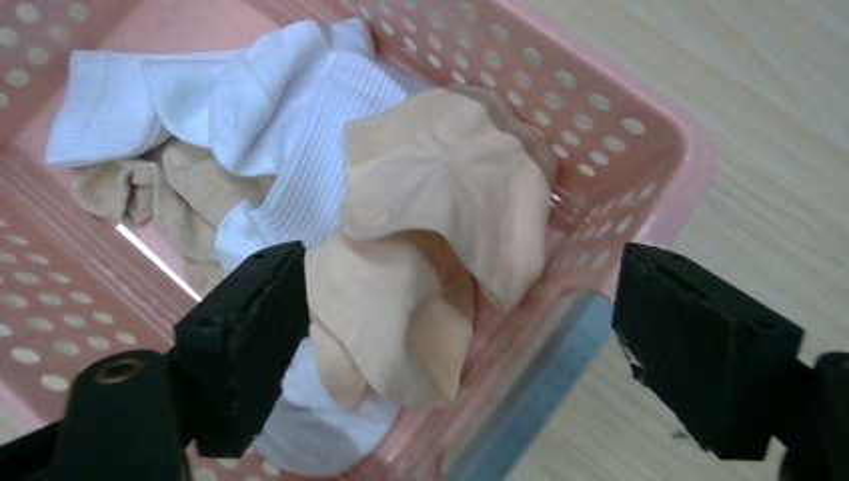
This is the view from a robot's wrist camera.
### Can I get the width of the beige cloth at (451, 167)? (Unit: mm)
90

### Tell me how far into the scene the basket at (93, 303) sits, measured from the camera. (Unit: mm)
204

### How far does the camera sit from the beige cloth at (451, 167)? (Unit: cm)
18.1

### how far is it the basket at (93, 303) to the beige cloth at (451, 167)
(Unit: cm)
18.0

